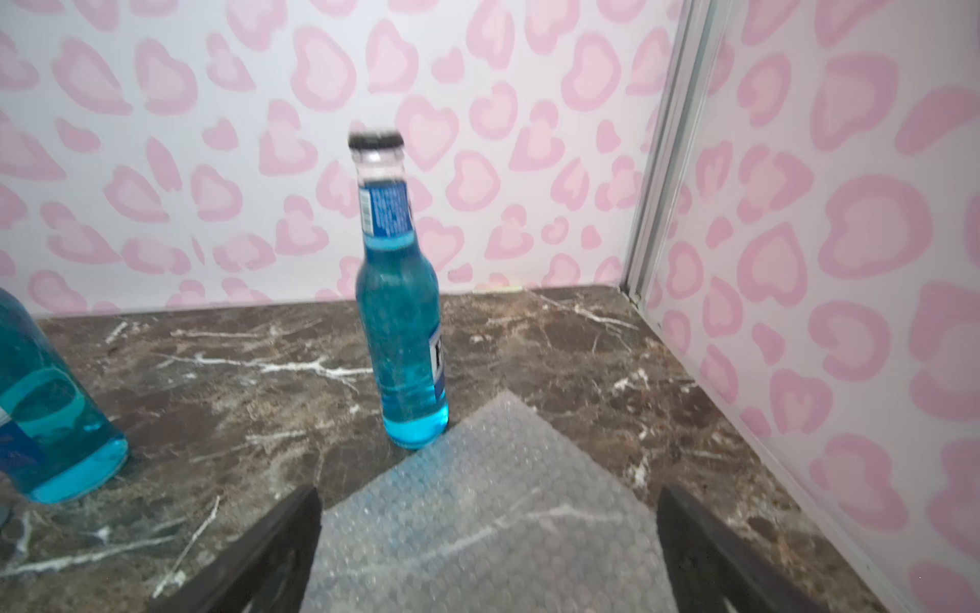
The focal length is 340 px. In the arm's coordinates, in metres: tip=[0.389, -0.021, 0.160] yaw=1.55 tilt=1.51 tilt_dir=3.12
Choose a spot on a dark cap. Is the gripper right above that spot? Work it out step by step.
Dark cap: at (375, 139)
Where the gripper would land: below the picture
Error right in the picture: about -0.056 m
Error up in the picture: about 0.132 m
Picture right, in the arm's axes = (cos(yaw), sin(yaw)) = (cos(1.55), sin(1.55)) = (0.021, 1.000)
Picture up, in the arm's axes = (-sin(yaw), cos(yaw)) = (-1.000, 0.021)
Move = error right * picture right + error up * picture up = -0.056 * (0.021, 1.000) + 0.132 * (-1.000, 0.021) = (-0.133, -0.053) m
New position = tip + move = (0.389, -0.021) + (-0.133, -0.053) = (0.256, -0.074) m
Distance to move = sqrt((-0.133)^2 + (-0.053)^2) = 0.143 m
Lined up (within 0.02 m)? 0.143 >= 0.02, so no
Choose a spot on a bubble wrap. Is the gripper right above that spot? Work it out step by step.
Bubble wrap: at (498, 524)
Where the gripper would land: below the picture
Error right in the picture: about 0.005 m
Error up in the picture: about 0.076 m
Picture right, in the arm's axes = (cos(yaw), sin(yaw)) = (cos(1.55), sin(1.55)) = (0.021, 1.000)
Picture up, in the arm's axes = (-sin(yaw), cos(yaw)) = (-1.000, 0.021)
Move = error right * picture right + error up * picture up = 0.005 * (0.021, 1.000) + 0.076 * (-1.000, 0.021) = (-0.076, 0.007) m
New position = tip + move = (0.389, -0.021) + (-0.076, 0.007) = (0.313, -0.014) m
Distance to move = sqrt((-0.076)^2 + 0.007^2) = 0.076 m
Lined up (within 0.02 m)? 0.076 >= 0.02, so no
